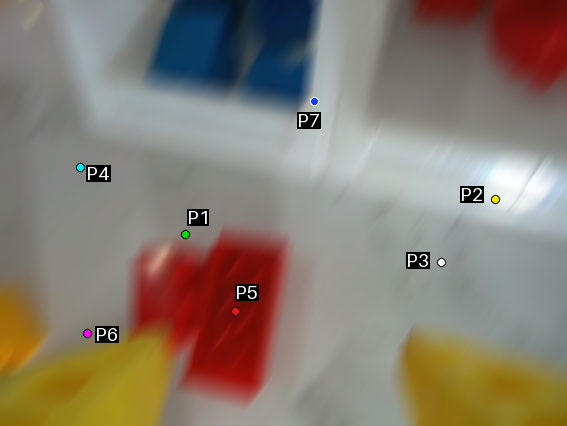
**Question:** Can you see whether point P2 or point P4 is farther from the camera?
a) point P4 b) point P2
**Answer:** a)

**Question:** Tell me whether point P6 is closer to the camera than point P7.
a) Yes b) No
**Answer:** b)

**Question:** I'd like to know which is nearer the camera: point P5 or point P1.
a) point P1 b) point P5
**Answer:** b)

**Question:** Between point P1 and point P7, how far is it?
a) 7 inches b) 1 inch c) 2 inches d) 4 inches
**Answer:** d)

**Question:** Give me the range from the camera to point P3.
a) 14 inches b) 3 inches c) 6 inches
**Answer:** c)

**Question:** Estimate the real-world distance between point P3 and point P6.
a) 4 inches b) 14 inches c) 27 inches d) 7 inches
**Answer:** d)

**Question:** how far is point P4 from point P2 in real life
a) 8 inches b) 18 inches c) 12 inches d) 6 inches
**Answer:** a)

